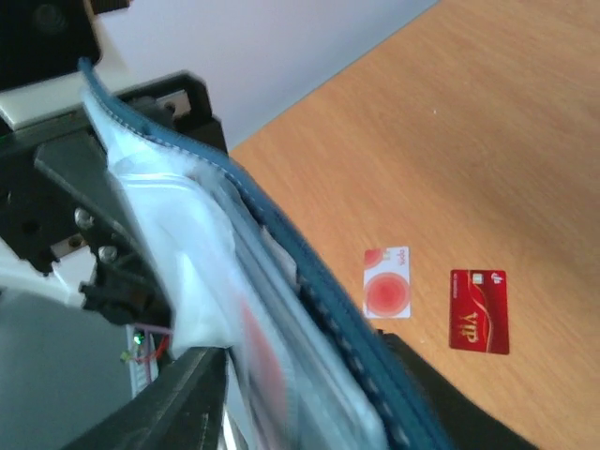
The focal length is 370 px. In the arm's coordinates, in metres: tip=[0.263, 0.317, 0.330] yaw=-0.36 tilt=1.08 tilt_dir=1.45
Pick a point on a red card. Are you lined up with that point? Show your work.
Red card: pixel (478, 291)
Spot straight below the gripper: (440, 430)
Offset right in the image ≈ 0.063 m
Offset up in the image ≈ 0.125 m
Image right, in the arm's axes = (cos(yaw), sin(yaw)) = (cos(-0.36), sin(-0.36)) = (0.936, -0.352)
Image up, in the arm's axes = (-sin(yaw), cos(yaw)) = (0.352, 0.936)
Move = offset right × image right + offset up × image up = 0.063 × (0.936, -0.352) + 0.125 × (0.352, 0.936) = (0.103, 0.095) m
New position = tip + move = (0.263, 0.317) + (0.103, 0.095) = (0.366, 0.412) m
Length of the move = √(0.103² + 0.095²) = 0.140 m
Lined up (within 0.02 m)? 0.140 ≥ 0.02, so no
